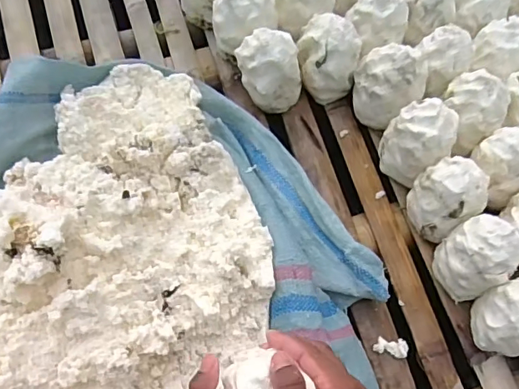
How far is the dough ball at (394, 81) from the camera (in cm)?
67.9
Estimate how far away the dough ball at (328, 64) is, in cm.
69.4
